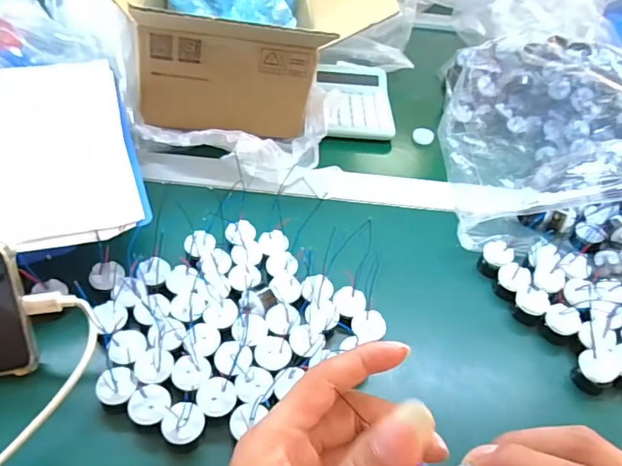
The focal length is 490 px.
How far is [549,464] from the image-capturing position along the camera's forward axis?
0.175 m

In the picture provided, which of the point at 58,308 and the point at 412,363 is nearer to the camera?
the point at 58,308

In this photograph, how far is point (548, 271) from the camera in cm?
35.3

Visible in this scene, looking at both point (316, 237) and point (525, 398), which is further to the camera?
point (316, 237)

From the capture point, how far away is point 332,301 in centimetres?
32.4

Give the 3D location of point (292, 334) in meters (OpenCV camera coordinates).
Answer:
(-0.012, 0.064, 0.305)

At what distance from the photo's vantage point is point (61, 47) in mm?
434

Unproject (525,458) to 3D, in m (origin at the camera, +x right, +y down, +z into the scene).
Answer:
(0.079, 0.083, 0.179)

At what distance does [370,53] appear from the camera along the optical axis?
603 mm

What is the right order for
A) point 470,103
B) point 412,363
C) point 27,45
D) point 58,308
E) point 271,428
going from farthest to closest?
point 470,103
point 27,45
point 412,363
point 58,308
point 271,428

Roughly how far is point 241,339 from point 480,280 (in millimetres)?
183

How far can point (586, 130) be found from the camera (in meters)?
0.475

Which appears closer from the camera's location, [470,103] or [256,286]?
[256,286]

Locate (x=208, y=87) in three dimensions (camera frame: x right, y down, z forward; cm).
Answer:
(-9.1, -12.9, 43.1)

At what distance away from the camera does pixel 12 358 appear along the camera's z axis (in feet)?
0.913

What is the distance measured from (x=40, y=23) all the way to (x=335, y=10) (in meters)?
0.259

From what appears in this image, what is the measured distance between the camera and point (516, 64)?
0.533 metres

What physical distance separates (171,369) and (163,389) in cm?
1.3

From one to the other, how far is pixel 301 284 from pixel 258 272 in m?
0.032

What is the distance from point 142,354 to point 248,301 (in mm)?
72

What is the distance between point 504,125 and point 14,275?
473mm

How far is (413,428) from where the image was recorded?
159 mm

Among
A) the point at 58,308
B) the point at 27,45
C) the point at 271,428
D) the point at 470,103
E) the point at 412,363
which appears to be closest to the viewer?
the point at 271,428
